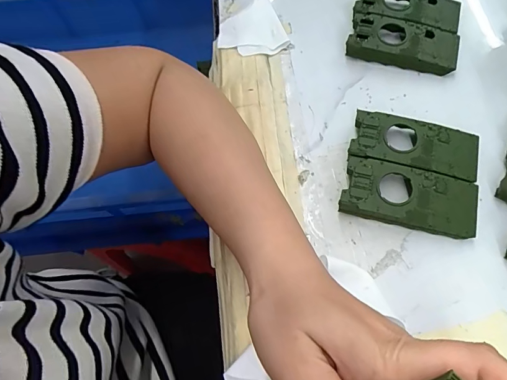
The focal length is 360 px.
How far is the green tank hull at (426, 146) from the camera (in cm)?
30.8
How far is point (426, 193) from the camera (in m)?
0.28
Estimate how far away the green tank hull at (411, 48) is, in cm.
35.6
